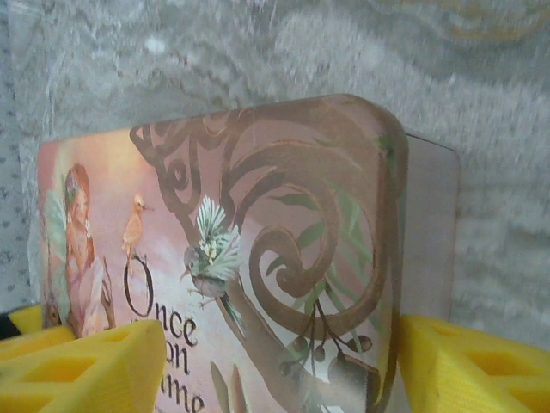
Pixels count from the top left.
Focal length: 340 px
From this vantage point, how far off is the spot at pixel (108, 116)?
34.1 centimeters
Find the depth of the spot at pixel (171, 346).
13.0 centimeters
For this photo, is the spot at pixel (424, 133) or the spot at pixel (256, 255) closer to the camera?
the spot at pixel (256, 255)
How far from the spot at pixel (108, 116) is the spot at pixel (344, 305)?
34.2 centimeters
What's the z-distance of the spot at pixel (53, 188) from the camera?
20.4 centimeters
please estimate depth for the spot at pixel (344, 305)
8.0 centimeters
